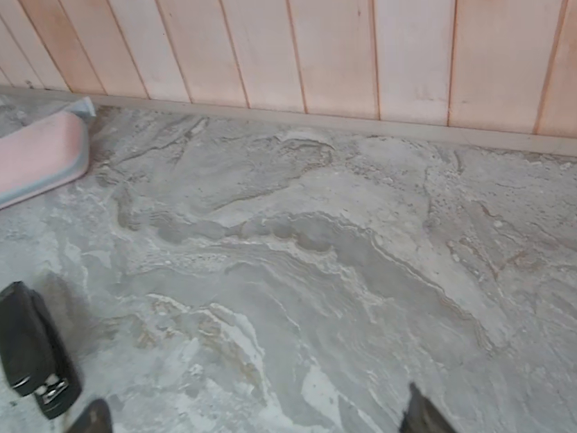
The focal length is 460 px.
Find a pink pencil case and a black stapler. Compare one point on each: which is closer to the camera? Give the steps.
Pink pencil case: pixel (35, 159), depth ~ 47.0 cm
Black stapler: pixel (40, 372), depth ~ 31.3 cm
Comparison: 31.3 < 47.0
Answer: black stapler
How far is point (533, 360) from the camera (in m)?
0.28
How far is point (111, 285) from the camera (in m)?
0.39
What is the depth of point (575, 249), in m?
0.32
